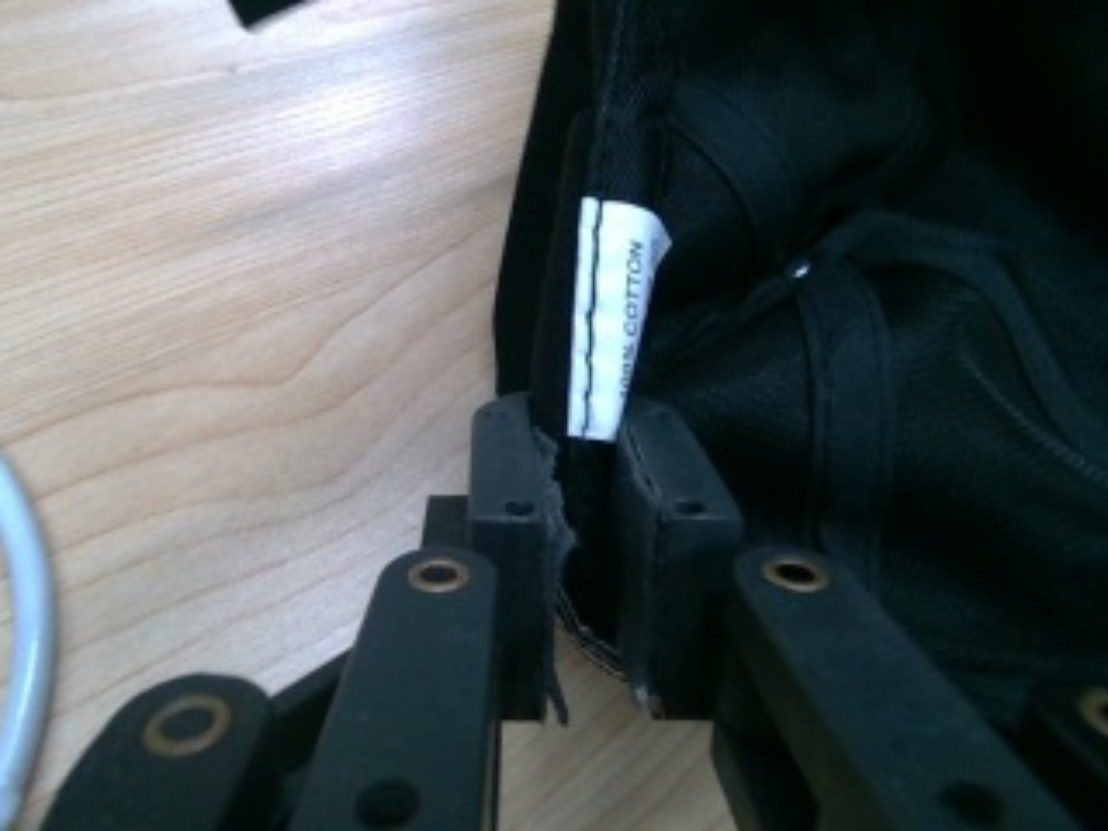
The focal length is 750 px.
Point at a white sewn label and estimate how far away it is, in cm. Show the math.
Pixel: (611, 313)
Opposite edges: (603, 442), (627, 205)
Size in the image = √((627 - 603)² + (442 - 205)²) = 238 px
True size ≈ 2.8 cm
Distance = focal length · true size / size in the image = 750 · 2.8 / 238 = 8.8 cm
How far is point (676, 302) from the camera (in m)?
0.16
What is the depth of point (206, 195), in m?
0.17
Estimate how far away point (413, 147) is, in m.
0.19
